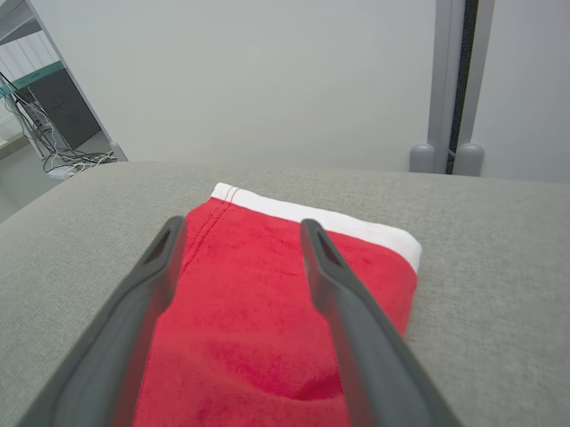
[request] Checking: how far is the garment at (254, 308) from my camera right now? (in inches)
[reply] About 6.3 inches from the camera.
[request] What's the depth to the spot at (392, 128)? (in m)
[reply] Approximately 0.547 meters.
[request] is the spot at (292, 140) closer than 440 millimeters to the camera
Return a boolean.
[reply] false
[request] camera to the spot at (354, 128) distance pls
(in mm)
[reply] It's about 574 millimeters away.
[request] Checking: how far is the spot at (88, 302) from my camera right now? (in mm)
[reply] About 224 millimeters.
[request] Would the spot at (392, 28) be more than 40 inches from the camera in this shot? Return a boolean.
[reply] false
